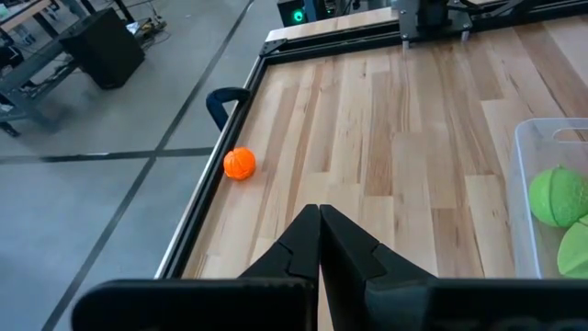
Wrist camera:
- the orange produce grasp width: 4.9 centimeters
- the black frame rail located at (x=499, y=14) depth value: 54.0 centimeters
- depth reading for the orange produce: 46.9 centimeters
